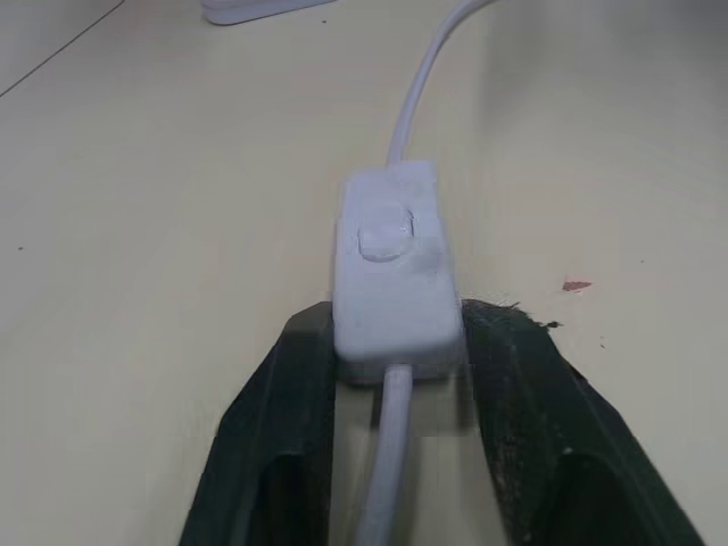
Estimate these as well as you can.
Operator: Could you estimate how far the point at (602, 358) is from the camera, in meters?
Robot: ~0.088m
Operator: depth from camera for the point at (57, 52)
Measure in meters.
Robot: ~0.246m
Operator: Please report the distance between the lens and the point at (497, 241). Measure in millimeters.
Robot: ~107mm
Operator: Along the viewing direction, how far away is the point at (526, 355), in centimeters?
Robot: ~7.4cm
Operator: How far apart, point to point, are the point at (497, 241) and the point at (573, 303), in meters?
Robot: ~0.022m
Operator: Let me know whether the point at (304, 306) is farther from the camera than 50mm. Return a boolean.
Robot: true
